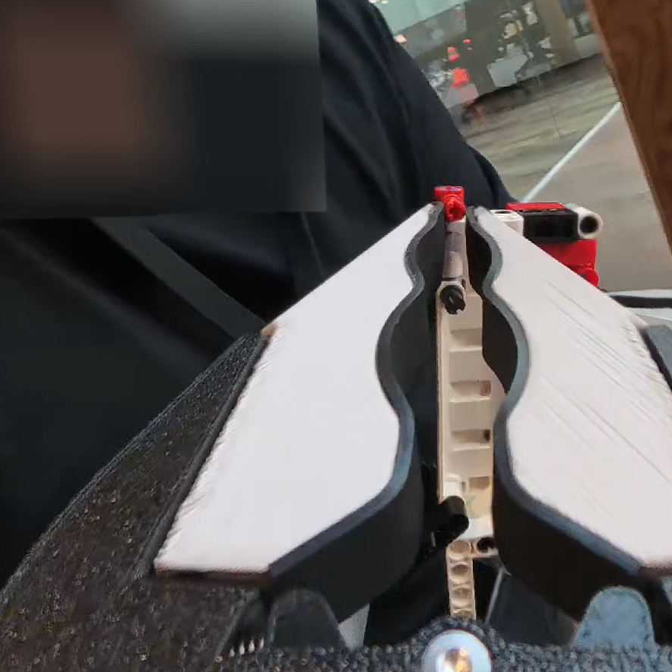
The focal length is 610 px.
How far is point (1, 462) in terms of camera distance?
251mm

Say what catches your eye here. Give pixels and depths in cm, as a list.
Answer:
- white beam (462,397): 17.4 cm

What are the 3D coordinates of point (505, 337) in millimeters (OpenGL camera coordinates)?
(29, 0, -98)

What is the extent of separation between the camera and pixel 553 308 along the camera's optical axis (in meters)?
0.096

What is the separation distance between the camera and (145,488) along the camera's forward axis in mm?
79

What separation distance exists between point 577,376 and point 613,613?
3.4 centimetres

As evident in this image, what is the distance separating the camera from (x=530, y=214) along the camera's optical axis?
155mm

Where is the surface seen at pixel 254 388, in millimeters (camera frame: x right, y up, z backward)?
(-10, -7, -90)

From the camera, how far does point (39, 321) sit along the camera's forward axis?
261mm

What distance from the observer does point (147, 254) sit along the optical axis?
0.272 metres

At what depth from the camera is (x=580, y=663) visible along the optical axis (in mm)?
52

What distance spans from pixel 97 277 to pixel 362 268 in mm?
196

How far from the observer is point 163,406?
28.2 cm

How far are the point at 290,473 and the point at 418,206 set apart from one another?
30.5cm
